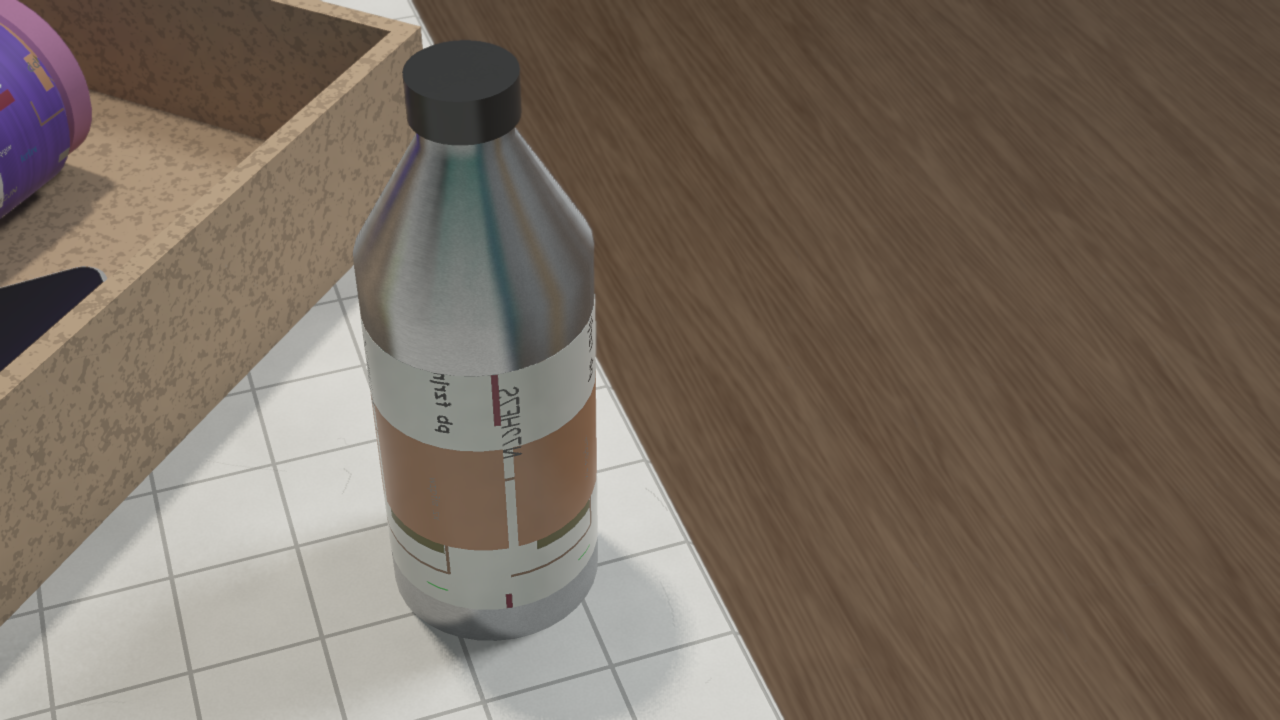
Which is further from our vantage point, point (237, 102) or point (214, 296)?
point (237, 102)

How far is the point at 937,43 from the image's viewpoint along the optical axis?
248.9 centimetres

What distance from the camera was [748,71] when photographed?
2.42 m

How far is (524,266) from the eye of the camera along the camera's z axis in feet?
1.45

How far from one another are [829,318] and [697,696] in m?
1.52

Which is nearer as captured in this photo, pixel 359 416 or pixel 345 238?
pixel 359 416

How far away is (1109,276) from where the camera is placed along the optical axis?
2.07 meters

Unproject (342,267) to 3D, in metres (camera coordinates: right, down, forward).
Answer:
(-0.118, -0.037, 0.661)

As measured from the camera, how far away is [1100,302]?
203.0 centimetres

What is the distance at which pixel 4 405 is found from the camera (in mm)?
499

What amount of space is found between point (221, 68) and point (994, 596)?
45.60 inches

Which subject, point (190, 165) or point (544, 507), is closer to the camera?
point (544, 507)

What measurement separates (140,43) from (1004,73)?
187.7cm

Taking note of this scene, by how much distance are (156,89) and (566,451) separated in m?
0.35

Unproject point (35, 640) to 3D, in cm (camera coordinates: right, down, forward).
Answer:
(-18.9, 8.8, 52.3)

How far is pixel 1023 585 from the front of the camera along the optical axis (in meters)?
1.69

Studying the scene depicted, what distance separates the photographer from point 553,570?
0.51 m
